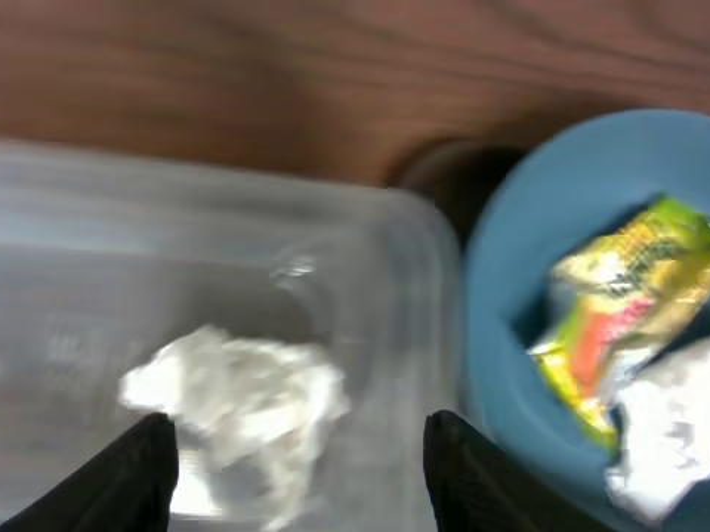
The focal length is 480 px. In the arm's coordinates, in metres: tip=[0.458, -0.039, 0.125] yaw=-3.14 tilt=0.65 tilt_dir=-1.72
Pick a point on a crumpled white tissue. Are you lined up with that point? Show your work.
Crumpled white tissue: pixel (241, 398)
Spot straight below the gripper: (266, 401)
Error right in the image ≈ -0.009 m
Error up in the image ≈ 0.001 m
Image right, in the arm's axes = (cos(yaw), sin(yaw)) = (cos(-3.14), sin(-3.14)) = (-1.000, -0.002)
Image up, in the arm's axes = (-sin(yaw), cos(yaw)) = (0.002, -1.000)
Move = error right * image right + error up * image up = -0.009 * (-1.000, -0.002) + 0.001 * (0.002, -1.000) = (0.009, -0.001) m
Target = tip + move = (0.458, -0.039) + (0.009, -0.001) = (0.467, -0.040) m
Length of the move = sqrt(0.009^2 + (-0.001)^2) = 0.009 m
Lined up (within 0.02 m)? 0.009 < 0.02, so yes
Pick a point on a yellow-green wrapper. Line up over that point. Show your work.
Yellow-green wrapper: pixel (626, 302)
Spot straight below the gripper: (266, 401)
Error right in the image ≈ 0.172 m
Error up in the image ≈ 0.044 m
Image right, in the arm's axes = (cos(yaw), sin(yaw)) = (cos(-3.14), sin(-3.14)) = (-1.000, -0.002)
Image up, in the arm's axes = (-sin(yaw), cos(yaw)) = (0.002, -1.000)
Move = error right * image right + error up * image up = 0.172 * (-1.000, -0.002) + 0.044 * (0.002, -1.000) = (-0.172, -0.044) m
Target = tip + move = (0.458, -0.039) + (-0.172, -0.044) = (0.286, -0.083) m
Length of the move = sqrt((-0.172)^2 + (-0.044)^2) = 0.178 m
Lined up before the move (within 0.02 m)? 0.178 >= 0.02, so no
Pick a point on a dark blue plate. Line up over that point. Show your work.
Dark blue plate: pixel (508, 309)
Spot straight below the gripper: (266, 401)
Error right in the image ≈ 0.120 m
Error up in the image ≈ 0.041 m
Image right, in the arm's axes = (cos(yaw), sin(yaw)) = (cos(-3.14), sin(-3.14)) = (-1.000, -0.002)
Image up, in the arm's axes = (-sin(yaw), cos(yaw)) = (0.002, -1.000)
Move = error right * image right + error up * image up = 0.120 * (-1.000, -0.002) + 0.041 * (0.002, -1.000) = (-0.120, -0.041) m
Target = tip + move = (0.458, -0.039) + (-0.120, -0.041) = (0.338, -0.080) m
Length of the move = sqrt((-0.120)^2 + (-0.041)^2) = 0.127 m
Lined up before the move (within 0.02 m)? 0.127 >= 0.02, so no
